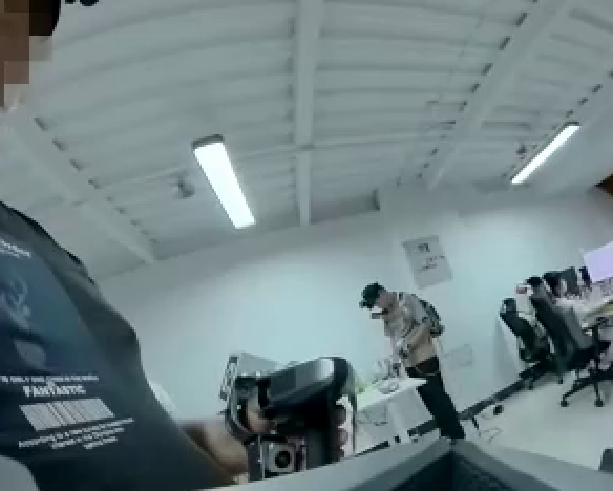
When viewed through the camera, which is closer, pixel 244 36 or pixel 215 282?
pixel 244 36

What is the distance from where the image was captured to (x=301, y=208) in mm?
3636

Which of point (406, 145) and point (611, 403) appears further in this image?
point (406, 145)

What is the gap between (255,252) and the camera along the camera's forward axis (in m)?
3.896

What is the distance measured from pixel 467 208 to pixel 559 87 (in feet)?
6.499

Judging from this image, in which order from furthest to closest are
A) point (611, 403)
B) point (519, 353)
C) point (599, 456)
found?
point (519, 353) > point (611, 403) > point (599, 456)

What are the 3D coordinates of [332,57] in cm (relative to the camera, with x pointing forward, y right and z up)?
(211.0, 9.5, 126.8)

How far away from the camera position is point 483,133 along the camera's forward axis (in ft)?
10.134

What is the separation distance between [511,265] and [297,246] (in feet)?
9.230

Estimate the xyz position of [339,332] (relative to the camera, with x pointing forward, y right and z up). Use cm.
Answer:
(346.4, 32.1, -94.7)

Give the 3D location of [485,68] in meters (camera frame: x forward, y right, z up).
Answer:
(2.236, 1.334, 1.558)

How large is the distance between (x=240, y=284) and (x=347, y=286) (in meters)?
1.197

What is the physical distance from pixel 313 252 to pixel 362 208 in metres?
0.862

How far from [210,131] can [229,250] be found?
162.9 cm

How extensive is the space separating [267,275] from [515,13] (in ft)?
11.127

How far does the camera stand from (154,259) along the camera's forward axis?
391.5 centimetres

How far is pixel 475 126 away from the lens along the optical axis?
269.4 centimetres

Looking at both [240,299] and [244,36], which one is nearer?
[244,36]

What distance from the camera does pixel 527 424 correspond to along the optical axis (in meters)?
1.990

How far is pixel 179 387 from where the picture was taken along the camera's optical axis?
339.5 cm

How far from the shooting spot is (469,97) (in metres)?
2.579

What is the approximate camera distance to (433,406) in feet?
8.039

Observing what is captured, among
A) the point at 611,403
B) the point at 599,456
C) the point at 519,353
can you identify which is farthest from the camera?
the point at 519,353
